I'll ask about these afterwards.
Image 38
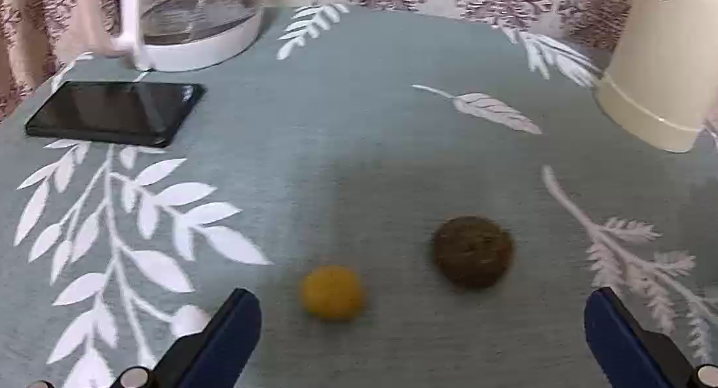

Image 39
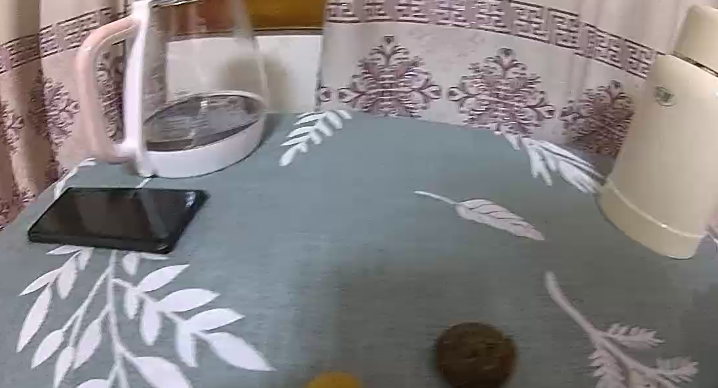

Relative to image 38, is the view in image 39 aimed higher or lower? higher
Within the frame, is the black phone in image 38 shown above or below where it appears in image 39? above
